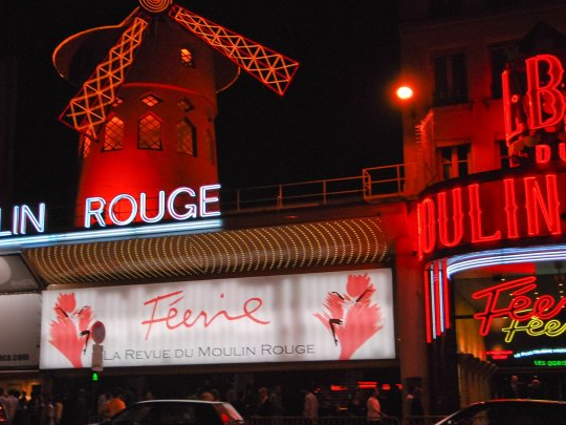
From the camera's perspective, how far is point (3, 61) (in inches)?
1342

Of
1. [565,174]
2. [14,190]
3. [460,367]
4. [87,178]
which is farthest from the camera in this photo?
[14,190]

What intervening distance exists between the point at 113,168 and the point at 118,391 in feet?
21.3

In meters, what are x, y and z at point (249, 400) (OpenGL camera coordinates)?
(-0.76, -4.34, -20.57)

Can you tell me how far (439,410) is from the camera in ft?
61.4

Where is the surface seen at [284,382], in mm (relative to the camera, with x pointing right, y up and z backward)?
(38, -4209, -22042)

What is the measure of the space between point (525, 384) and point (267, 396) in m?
6.95

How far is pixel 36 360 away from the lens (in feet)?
78.5

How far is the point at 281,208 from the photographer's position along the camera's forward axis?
67.8 ft

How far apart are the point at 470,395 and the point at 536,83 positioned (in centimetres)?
774

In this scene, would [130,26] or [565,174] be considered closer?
[565,174]

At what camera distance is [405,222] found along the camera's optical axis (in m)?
19.9

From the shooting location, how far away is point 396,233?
20030mm

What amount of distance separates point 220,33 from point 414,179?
852 centimetres

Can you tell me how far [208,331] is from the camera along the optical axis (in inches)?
871

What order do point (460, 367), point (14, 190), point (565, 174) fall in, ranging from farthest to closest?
point (14, 190), point (460, 367), point (565, 174)

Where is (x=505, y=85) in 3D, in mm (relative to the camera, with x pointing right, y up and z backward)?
(4551, 2593, -18131)

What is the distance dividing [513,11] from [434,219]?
5793 millimetres

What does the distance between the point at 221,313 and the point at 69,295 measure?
14.7 feet

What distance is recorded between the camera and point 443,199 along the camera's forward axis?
17869 millimetres

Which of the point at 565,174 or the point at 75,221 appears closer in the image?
the point at 565,174

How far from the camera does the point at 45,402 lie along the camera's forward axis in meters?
19.2

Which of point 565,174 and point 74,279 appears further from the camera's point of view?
point 74,279
